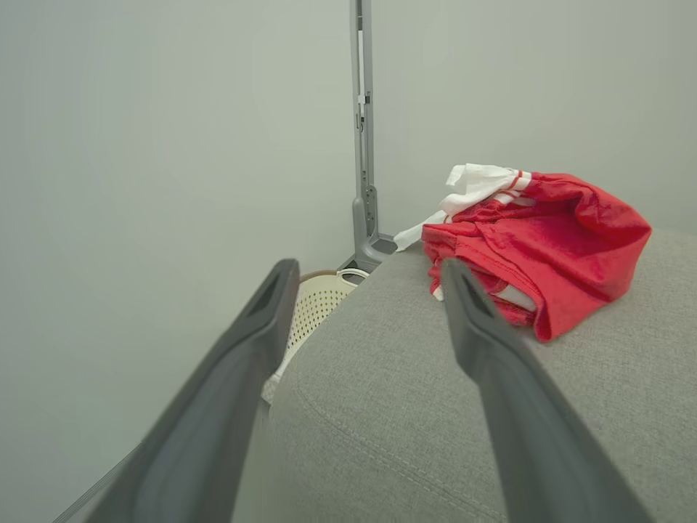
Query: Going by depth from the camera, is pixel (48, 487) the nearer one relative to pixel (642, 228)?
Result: nope
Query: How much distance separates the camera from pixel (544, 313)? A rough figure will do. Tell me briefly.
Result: Roughly 30cm.
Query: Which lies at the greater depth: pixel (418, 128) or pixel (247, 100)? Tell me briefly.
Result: I'd go with pixel (418, 128).
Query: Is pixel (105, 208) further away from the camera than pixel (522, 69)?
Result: nope
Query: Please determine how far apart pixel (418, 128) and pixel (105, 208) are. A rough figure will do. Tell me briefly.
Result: About 73cm.
